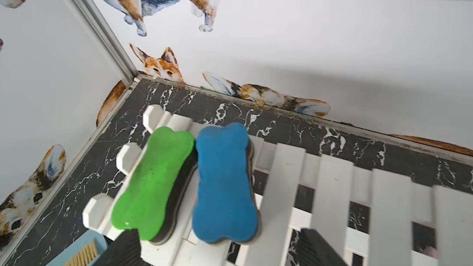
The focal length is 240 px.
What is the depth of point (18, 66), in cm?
48.2
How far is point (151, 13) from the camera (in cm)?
51.6
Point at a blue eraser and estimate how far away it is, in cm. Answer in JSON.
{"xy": [226, 213], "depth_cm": 14.0}
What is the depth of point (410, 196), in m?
0.15
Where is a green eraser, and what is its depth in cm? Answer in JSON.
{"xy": [147, 206], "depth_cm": 15.4}
